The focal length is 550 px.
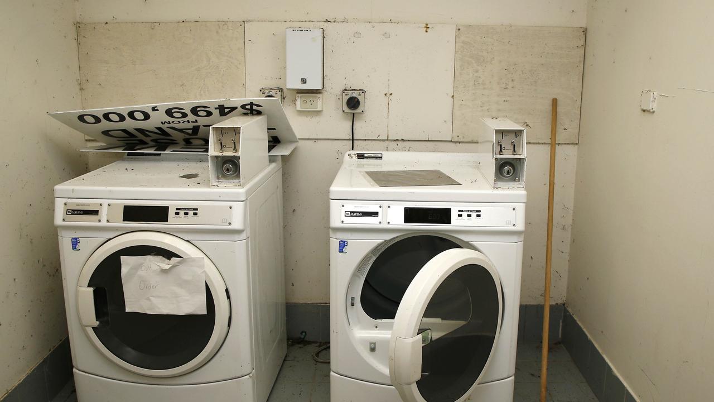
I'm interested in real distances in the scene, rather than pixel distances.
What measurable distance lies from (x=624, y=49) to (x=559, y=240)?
1.06 meters

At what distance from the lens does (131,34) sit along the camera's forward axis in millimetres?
2807

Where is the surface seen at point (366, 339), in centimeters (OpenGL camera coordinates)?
(4, -54, -218)

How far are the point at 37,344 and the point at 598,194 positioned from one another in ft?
8.63

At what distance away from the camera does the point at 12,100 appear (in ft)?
7.50

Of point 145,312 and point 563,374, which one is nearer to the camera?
point 145,312

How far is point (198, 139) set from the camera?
259 centimetres

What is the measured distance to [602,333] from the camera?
2562mm

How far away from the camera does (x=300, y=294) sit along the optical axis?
3.06m

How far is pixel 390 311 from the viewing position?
7.30ft

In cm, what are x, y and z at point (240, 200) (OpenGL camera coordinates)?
(-43, 0, -206)

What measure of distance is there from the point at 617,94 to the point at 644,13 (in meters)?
0.35

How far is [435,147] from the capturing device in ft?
9.45

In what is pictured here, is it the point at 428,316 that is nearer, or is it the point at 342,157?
the point at 428,316

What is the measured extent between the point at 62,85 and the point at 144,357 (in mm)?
1398

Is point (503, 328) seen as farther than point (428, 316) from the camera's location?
Yes

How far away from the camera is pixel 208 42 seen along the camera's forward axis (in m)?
2.81

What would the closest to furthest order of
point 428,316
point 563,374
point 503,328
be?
point 428,316 → point 503,328 → point 563,374

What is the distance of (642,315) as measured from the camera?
7.17 ft

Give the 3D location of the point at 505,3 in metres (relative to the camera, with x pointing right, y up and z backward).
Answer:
(0.74, 0.99, -2.77)

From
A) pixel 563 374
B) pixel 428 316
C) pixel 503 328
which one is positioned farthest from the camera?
pixel 563 374

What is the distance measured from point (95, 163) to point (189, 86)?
2.10ft

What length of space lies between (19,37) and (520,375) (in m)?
2.76
